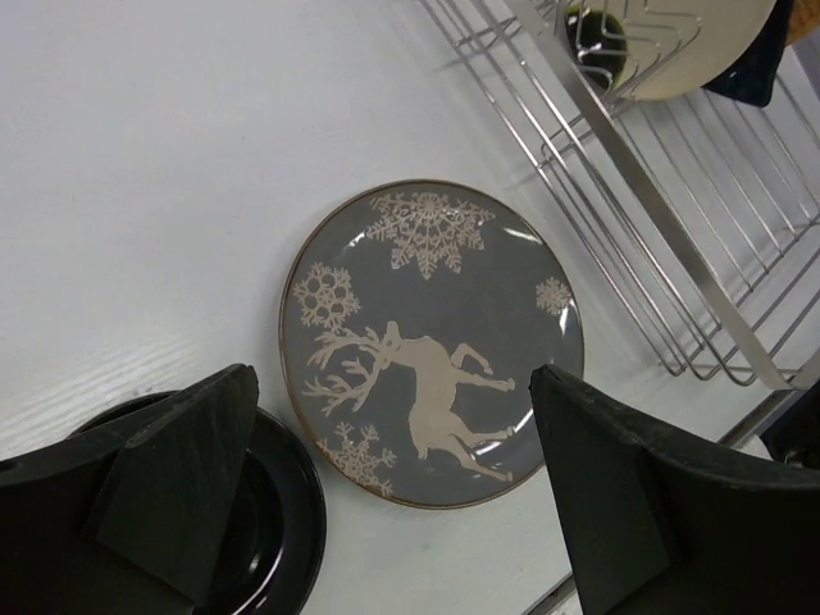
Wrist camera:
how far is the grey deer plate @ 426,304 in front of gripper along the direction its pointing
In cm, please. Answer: Still 13.5 centimetres.
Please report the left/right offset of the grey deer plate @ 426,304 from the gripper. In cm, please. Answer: About 1.5 centimetres right.
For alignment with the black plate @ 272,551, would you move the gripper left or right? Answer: The answer is left.
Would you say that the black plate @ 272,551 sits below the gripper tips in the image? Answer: Yes.
